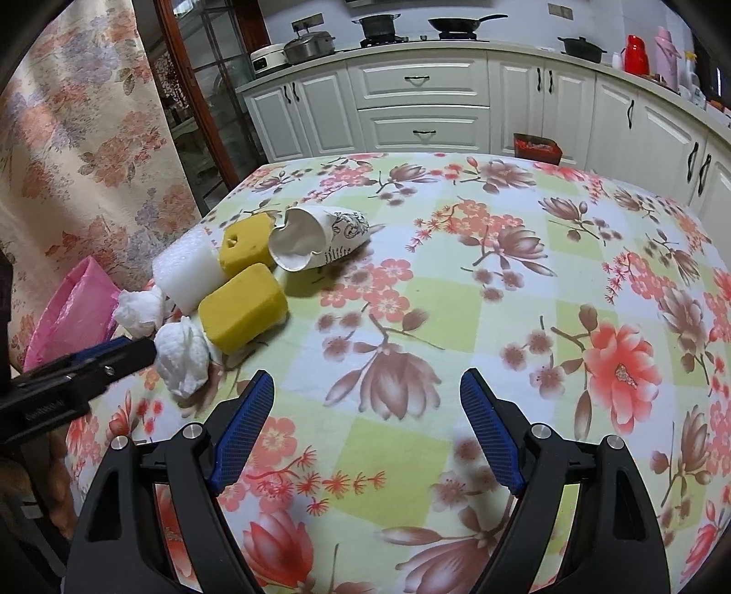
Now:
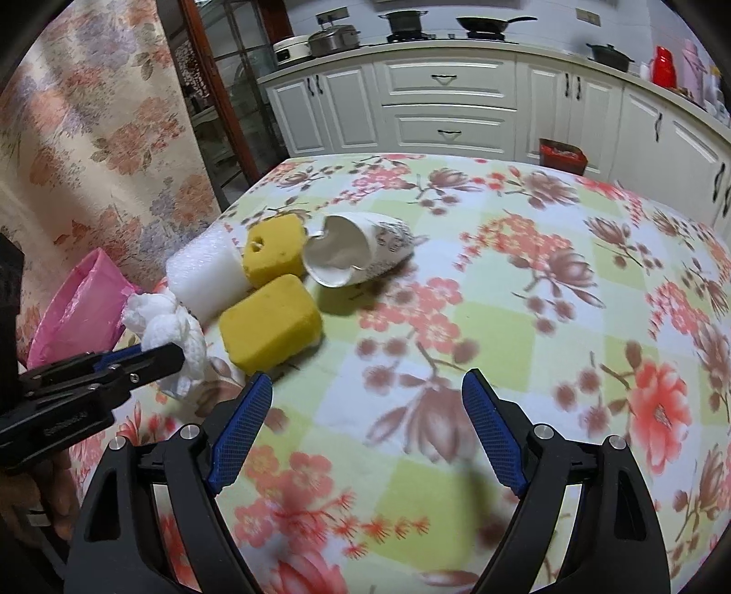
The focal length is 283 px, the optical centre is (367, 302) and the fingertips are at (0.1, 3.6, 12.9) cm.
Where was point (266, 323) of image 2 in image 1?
[237, 304]
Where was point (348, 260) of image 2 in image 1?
[307, 247]
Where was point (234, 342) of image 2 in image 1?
[210, 322]
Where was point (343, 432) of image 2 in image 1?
[306, 396]
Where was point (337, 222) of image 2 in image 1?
[296, 214]
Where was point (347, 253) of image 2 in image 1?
[306, 241]
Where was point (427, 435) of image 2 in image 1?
[379, 395]
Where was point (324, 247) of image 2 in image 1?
[286, 237]
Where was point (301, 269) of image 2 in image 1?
[270, 259]
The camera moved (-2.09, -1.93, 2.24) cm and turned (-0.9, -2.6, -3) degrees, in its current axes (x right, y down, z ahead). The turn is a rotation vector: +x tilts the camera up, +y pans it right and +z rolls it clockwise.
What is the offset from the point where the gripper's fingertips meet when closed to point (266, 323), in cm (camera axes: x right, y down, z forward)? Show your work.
Match in image 1: (237, 304)
Lens distortion: small
Without the rotation = (237, 304) rotated by (0.9, 2.6, 3) degrees = (252, 293)
Disparity in y = 293 - 323 = -30 px
Pixels from centre = 293 - 302 = -9 px
Depth = (focal length * move down - pixels from centre * move ahead) / disparity = (283 * (-1.93) - (-9) * 2.24) / (-30) = (-546.19 - (-20.16)) / (-30) = -526.03 / (-30) = 17.5 cm
Right of the camera ~ -6.6 cm
Down from the camera ~ 1.4 cm
From the fingertips = (right, down, depth) - fingertips = (-6.6, 1.4, 17.5) - (0.1, 3.6, 12.9) = (-6.7, -2.2, 4.6) cm
Would the fingertips close on that exact spot? no
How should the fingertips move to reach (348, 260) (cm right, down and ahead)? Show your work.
Match in image 1: (307, 247)
Lens distortion: too large to triangulate
Depth by eye ~ 18.9 cm
Right of the camera = (x - centre x) * depth / focal length = (348 - 367) * 18.9 / 283 = -1.3 cm
Down from the camera = (y - centre y) * depth / focal length = (260 - 302) * 18.9 / 283 = -2.8 cm
From the fingertips = (right, down, depth) - fingertips = (-1.3, -2.8, 18.9) - (0.1, 3.6, 12.9) = (-1.4, -6.4, 6.0) cm
Would the fingertips close on that exact spot? no
